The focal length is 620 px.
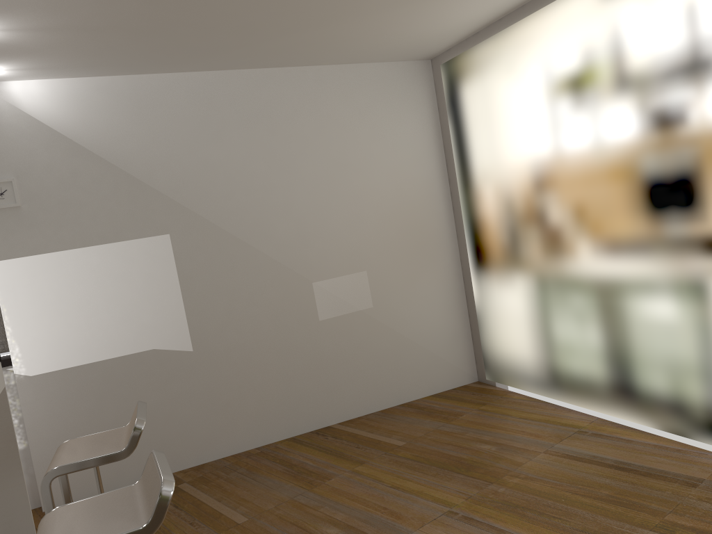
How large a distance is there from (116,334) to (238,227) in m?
1.11

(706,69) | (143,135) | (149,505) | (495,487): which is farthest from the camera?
(143,135)

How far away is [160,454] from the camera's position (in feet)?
7.03

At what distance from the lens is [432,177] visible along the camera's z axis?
5138mm

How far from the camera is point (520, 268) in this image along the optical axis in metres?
4.51

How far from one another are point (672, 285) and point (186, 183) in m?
3.15

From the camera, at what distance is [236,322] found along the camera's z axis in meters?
4.49

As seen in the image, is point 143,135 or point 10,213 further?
point 143,135

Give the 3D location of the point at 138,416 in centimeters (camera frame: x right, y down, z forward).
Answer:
(-94, 65, 267)

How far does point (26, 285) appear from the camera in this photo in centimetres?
394

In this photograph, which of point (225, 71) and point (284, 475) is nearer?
point (284, 475)

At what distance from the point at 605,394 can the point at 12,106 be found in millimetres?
4204

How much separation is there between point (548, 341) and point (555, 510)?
1581mm

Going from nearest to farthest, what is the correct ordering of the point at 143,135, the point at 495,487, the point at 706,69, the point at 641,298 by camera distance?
the point at 706,69 < the point at 495,487 < the point at 641,298 < the point at 143,135

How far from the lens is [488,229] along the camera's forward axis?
478cm

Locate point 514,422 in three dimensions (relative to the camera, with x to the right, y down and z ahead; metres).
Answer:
(1.09, 1.07, 4.23)

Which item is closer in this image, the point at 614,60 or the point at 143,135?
the point at 614,60

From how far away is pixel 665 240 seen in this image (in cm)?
335

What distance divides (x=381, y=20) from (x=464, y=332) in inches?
104

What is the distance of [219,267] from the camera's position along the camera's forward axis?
4.44 m

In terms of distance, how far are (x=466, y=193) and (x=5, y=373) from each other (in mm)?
3546

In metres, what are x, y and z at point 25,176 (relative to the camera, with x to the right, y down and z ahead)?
(-2.11, -0.58, 3.94)

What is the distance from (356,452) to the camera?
4.15 m
